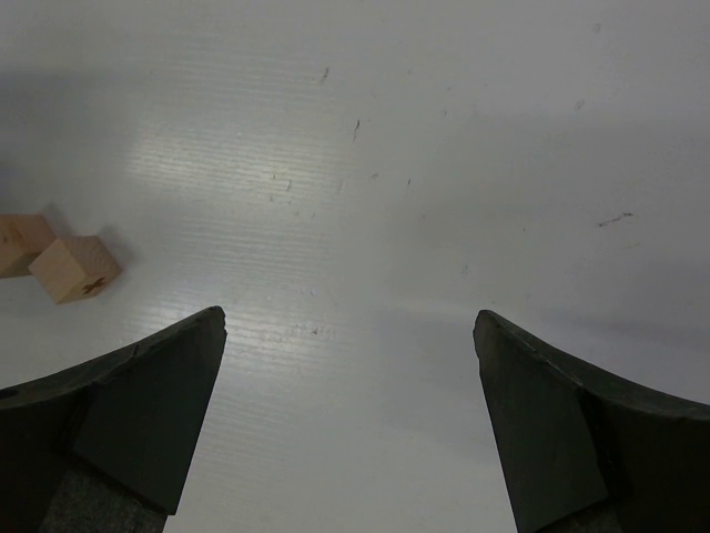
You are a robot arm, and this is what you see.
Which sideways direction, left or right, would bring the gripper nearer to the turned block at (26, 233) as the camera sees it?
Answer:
Left.
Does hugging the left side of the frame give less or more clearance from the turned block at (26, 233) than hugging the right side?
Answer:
Less.
